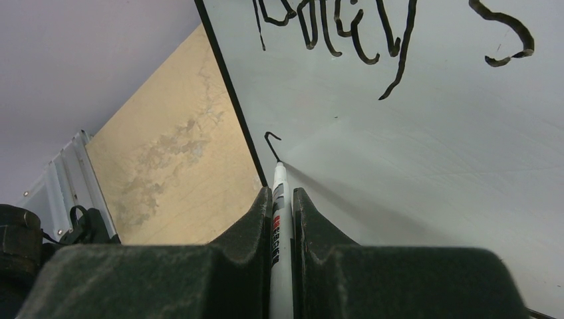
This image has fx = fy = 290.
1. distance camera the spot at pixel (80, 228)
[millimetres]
Around 378 mm
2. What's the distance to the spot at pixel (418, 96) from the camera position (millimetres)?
Around 121 mm
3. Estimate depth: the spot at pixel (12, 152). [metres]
Around 0.48 m
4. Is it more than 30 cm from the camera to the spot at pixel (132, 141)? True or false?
True
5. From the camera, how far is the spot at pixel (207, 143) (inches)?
Around 15 in
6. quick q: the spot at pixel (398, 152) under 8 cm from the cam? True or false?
False
